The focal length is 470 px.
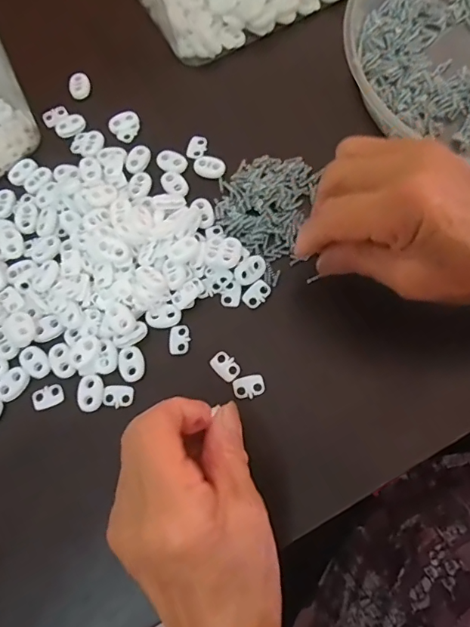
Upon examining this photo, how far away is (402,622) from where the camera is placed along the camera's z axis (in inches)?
10.99

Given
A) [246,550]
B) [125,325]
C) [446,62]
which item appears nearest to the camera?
[246,550]

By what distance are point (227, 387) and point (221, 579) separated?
11.5 cm

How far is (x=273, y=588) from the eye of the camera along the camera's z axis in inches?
7.79

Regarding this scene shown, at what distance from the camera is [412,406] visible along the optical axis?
36.3 centimetres

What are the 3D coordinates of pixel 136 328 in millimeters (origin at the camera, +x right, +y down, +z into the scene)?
(-62, 9, 292)

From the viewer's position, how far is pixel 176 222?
1.005 ft

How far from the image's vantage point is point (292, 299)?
33.9 centimetres

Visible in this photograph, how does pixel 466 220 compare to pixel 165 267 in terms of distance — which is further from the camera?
pixel 165 267

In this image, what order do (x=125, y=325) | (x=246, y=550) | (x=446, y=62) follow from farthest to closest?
(x=446, y=62) > (x=125, y=325) > (x=246, y=550)

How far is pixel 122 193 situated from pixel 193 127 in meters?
0.105

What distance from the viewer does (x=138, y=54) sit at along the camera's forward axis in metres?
0.378

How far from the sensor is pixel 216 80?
15.00 inches

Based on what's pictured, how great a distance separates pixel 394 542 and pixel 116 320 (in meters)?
0.255

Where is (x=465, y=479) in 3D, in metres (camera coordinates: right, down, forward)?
(0.178, 0.128, 0.360)

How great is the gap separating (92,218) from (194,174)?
0.261 ft

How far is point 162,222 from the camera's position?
12.18 inches

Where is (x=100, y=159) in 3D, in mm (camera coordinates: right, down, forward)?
(-97, -112, 339)

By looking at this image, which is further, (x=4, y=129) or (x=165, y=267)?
(x=4, y=129)

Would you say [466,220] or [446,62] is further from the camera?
[446,62]

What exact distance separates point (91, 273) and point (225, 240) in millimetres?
90

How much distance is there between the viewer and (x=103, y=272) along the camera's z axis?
302 mm

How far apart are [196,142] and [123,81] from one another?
0.092m
